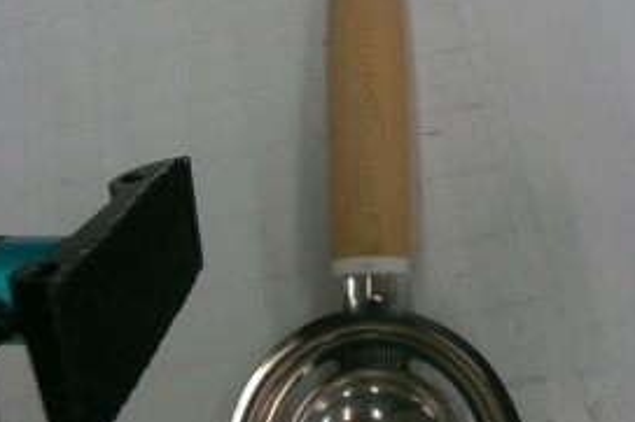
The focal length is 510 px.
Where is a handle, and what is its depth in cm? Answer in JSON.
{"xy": [370, 113], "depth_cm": 13.6}
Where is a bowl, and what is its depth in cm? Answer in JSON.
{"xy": [377, 392], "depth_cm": 12.8}
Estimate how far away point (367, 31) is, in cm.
14.3
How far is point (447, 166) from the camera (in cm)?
14.9
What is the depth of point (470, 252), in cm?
14.2
